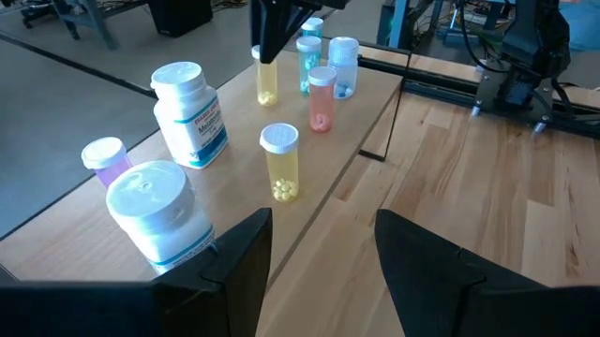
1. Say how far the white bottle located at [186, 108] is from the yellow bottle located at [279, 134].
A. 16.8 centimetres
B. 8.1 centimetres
B
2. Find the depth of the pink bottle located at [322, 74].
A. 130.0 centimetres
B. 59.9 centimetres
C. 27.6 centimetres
C
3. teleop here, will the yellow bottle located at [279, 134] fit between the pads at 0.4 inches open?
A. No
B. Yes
A
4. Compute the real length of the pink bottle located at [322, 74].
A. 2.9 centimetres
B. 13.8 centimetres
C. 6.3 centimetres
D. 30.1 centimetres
C
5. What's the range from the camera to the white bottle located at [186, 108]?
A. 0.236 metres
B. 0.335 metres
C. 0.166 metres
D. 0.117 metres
A
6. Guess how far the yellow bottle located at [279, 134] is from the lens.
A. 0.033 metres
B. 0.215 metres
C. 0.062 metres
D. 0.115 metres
B
